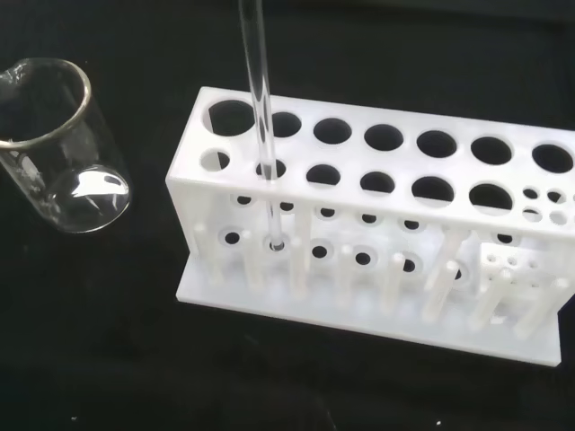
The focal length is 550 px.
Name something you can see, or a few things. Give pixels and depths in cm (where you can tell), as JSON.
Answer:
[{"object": "white test tube rack", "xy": [377, 224], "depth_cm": 36.7}, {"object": "beaker", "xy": [55, 145]}]

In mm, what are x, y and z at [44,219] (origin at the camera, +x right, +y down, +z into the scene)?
(-169, 2, 380)

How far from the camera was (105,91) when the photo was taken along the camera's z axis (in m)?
0.446

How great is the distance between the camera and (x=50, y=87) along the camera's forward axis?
33.5 cm

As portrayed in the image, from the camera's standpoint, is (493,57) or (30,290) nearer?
(30,290)

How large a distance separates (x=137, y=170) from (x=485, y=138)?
0.789 feet

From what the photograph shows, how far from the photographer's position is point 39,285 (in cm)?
35.3

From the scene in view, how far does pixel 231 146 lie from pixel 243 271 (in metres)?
0.089

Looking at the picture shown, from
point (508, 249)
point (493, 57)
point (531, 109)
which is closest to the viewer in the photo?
point (508, 249)

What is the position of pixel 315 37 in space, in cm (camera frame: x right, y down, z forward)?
(2.2, -15.5, 47.7)

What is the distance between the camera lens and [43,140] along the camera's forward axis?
293mm

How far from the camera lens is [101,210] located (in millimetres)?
368

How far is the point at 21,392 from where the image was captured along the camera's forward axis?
316 millimetres

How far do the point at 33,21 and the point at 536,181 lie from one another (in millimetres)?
443

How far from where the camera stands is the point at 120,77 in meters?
0.454

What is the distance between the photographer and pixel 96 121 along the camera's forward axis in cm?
32.4

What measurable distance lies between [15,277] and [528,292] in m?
0.315

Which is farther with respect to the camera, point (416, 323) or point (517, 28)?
point (517, 28)
